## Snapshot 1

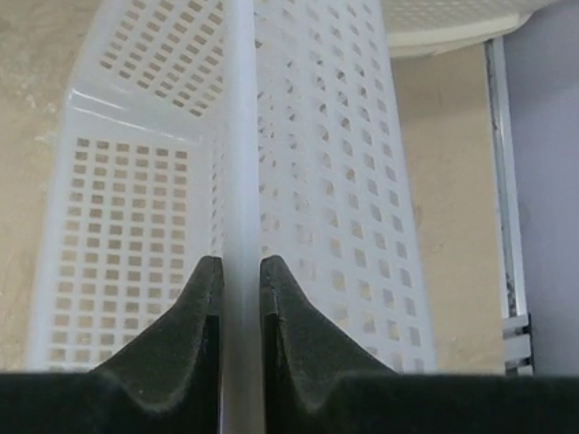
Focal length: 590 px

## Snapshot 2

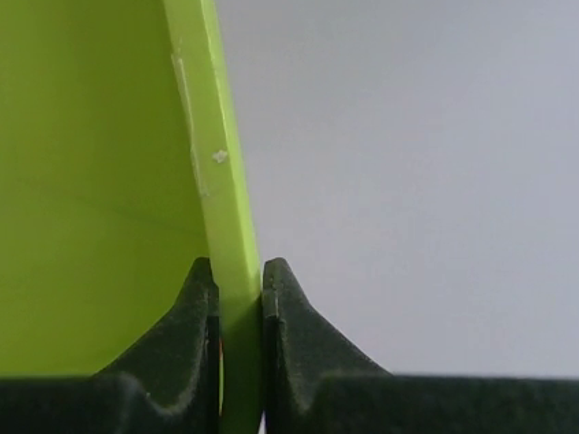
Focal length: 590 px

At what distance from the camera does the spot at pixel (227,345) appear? 116 mm.
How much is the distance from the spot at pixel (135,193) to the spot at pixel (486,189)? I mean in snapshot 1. 323 mm.
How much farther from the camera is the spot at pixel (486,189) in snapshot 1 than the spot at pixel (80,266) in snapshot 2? 309 mm.
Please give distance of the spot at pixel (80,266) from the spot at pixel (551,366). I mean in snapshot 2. 351 mm.
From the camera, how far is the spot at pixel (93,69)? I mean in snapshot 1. 313 mm.
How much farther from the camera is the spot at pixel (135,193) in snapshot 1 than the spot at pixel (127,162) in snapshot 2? 122 mm.
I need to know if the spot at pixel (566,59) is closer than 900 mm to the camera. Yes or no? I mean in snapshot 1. Yes.
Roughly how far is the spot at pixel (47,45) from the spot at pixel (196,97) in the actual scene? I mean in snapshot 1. 181 mm.
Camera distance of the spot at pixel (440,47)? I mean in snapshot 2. 413 mm.
